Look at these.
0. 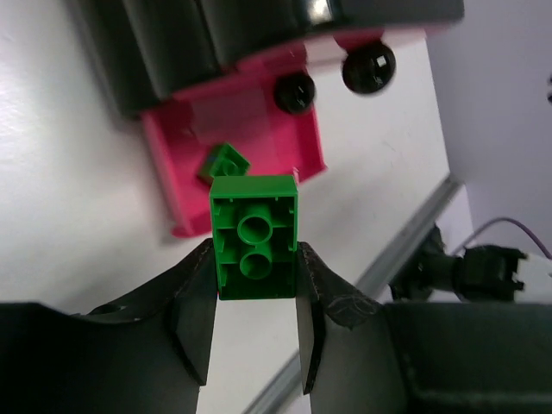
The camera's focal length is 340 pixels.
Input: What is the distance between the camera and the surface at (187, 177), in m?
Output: About 0.271 meters
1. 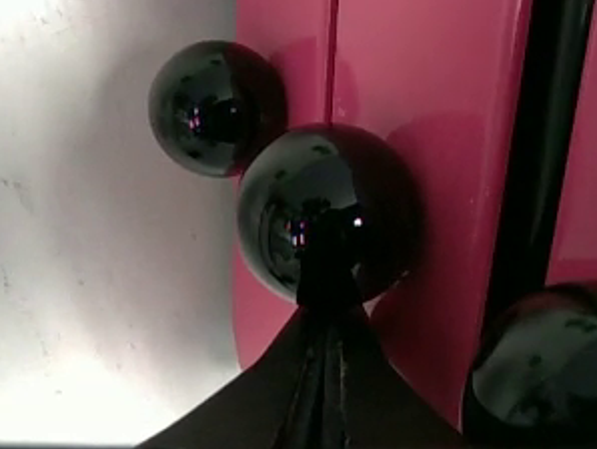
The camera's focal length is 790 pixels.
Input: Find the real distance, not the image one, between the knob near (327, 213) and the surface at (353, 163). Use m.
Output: About 0.009 meters
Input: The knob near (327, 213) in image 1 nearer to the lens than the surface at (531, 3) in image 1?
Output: Nope
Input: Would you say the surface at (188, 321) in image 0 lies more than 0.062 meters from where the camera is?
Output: Yep
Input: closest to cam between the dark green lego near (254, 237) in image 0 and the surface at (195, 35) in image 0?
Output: The dark green lego near (254, 237) in image 0
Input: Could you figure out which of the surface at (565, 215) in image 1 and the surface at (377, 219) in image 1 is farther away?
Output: The surface at (377, 219) in image 1
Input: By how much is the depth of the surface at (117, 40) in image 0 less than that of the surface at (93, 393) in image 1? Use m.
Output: 0.040 meters
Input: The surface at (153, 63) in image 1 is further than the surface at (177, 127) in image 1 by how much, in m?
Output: About 0.030 meters
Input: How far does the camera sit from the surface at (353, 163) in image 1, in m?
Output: About 0.125 meters
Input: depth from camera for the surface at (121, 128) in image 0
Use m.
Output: About 0.247 meters
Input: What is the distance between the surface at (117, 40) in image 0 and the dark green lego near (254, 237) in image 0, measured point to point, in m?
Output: About 0.153 meters
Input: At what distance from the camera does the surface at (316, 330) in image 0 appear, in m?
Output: About 0.077 meters
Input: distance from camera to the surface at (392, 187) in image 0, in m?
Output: About 0.534 meters
